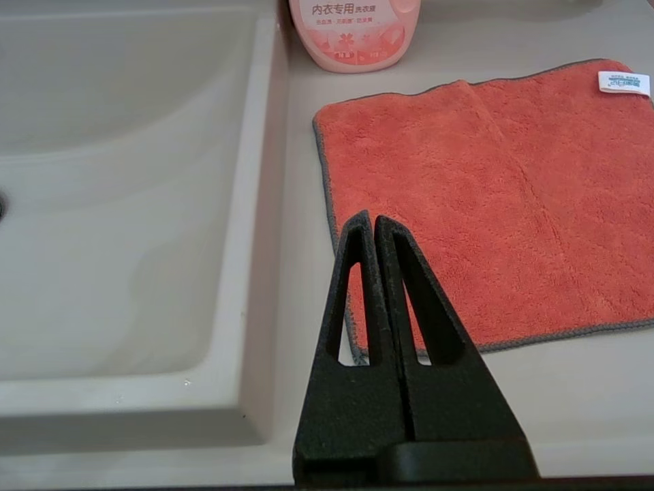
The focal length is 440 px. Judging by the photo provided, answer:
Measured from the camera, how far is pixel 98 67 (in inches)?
15.00

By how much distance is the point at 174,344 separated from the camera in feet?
0.938

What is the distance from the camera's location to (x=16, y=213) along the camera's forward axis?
0.389m

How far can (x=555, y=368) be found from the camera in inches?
9.23

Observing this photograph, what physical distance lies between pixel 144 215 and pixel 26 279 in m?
0.099

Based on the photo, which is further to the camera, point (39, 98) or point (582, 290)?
point (39, 98)

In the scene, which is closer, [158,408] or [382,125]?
[158,408]

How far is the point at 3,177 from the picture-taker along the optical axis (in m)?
0.416

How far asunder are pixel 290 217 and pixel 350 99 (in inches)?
4.60

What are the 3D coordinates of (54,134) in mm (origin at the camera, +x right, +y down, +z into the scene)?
(-256, -104, 422)

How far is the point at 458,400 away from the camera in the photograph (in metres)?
0.073

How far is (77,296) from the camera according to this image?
324 millimetres

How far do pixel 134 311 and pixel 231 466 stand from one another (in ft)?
0.443

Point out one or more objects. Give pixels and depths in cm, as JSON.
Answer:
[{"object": "counter", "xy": [588, 402], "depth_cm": 22.3}]

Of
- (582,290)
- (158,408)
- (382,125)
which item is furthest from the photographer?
(382,125)

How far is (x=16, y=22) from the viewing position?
14.16 inches

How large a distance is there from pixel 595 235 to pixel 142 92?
0.377m

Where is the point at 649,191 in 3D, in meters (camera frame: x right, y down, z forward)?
(0.221, -0.037, 0.288)
